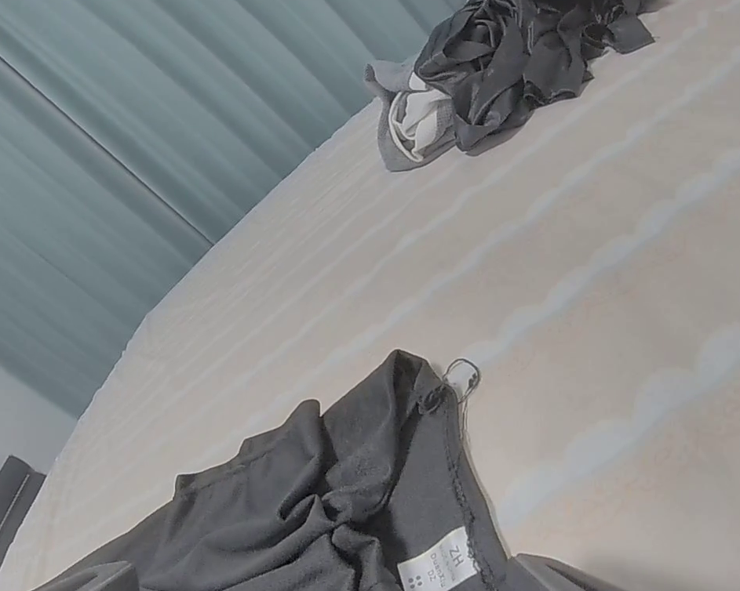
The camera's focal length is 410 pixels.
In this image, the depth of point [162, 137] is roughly 148 centimeters.
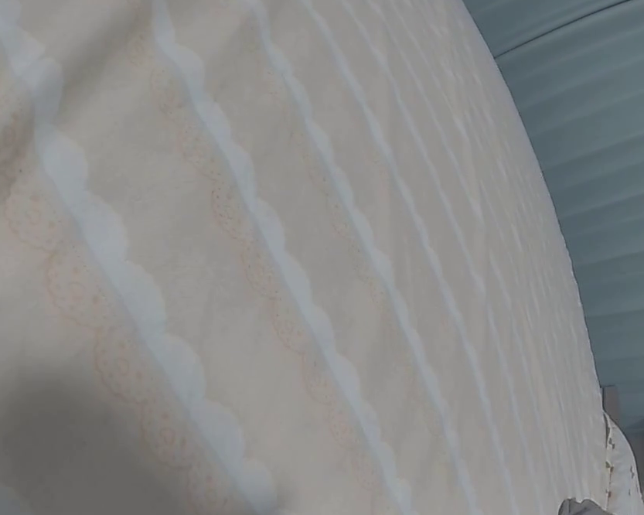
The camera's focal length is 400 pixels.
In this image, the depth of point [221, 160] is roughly 18 centimeters.
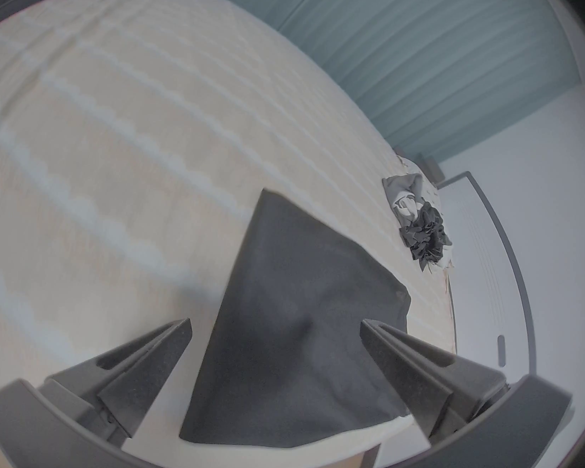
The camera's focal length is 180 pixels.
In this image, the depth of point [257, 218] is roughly 16 centimeters.
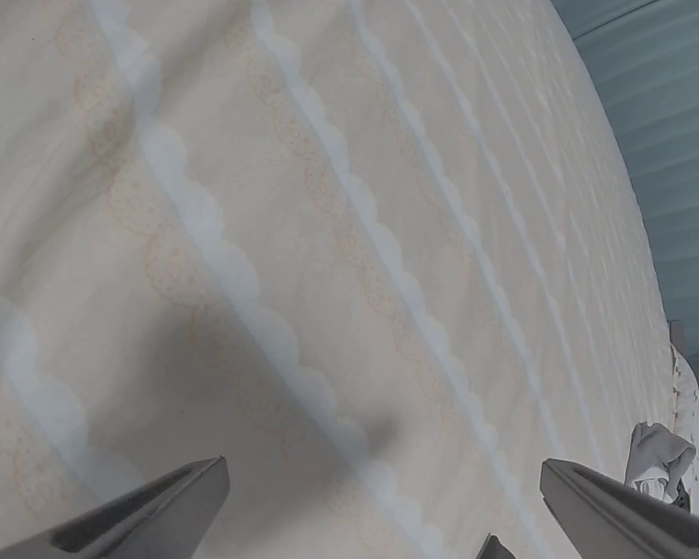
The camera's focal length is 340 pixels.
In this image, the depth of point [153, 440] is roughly 10 centimeters.
